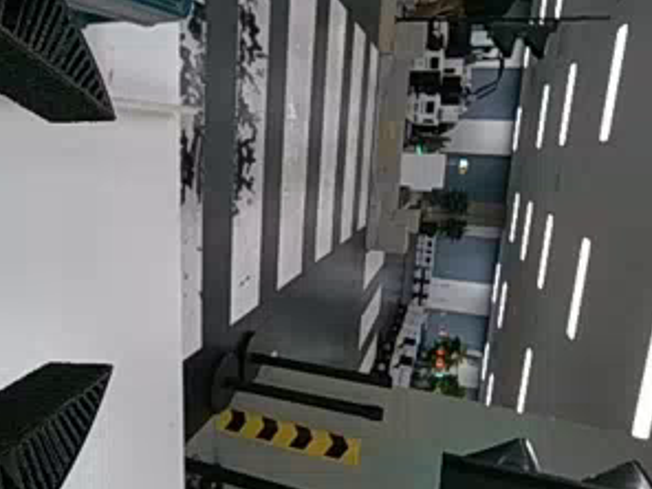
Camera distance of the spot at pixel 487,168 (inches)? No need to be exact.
572 in or so.
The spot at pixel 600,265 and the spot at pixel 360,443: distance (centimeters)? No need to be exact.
Roughly 413 cm.
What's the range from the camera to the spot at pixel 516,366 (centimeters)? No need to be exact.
Roughly 936 cm.
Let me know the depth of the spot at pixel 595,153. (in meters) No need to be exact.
The camera is 6.09 m from the spot at pixel 595,153.
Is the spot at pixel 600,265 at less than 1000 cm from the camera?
Yes.
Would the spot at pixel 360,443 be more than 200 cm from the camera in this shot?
Yes.
